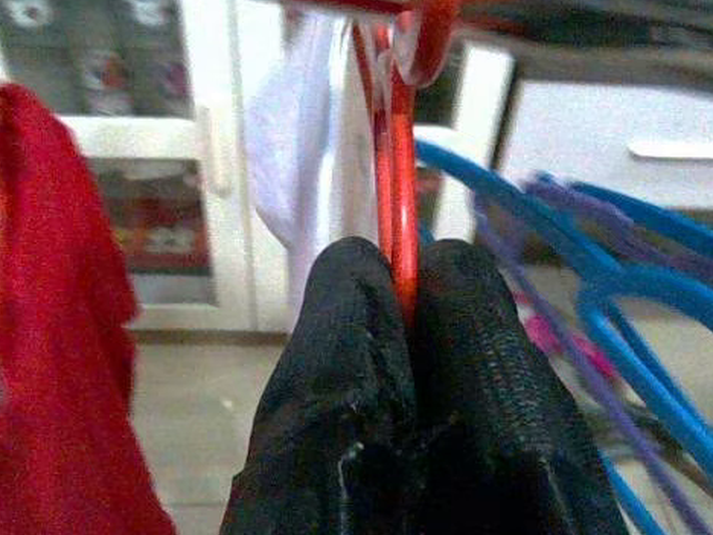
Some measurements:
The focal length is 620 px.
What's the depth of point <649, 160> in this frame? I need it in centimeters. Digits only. 90.4
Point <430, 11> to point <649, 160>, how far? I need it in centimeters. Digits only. 93.4
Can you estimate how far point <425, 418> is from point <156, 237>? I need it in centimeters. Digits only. 104.8
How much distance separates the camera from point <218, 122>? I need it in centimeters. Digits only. 85.6
